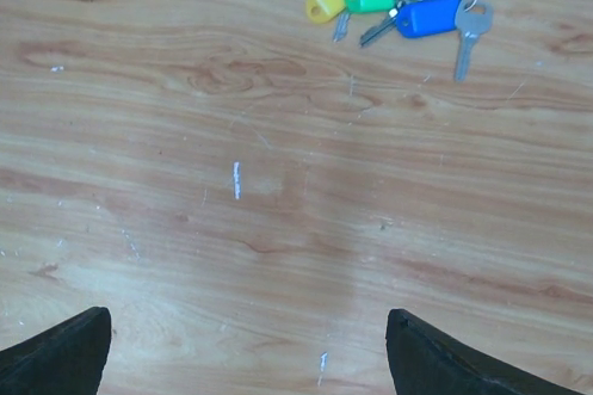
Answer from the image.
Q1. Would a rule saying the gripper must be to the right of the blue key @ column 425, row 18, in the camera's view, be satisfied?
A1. no

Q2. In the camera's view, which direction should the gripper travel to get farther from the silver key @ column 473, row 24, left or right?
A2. left

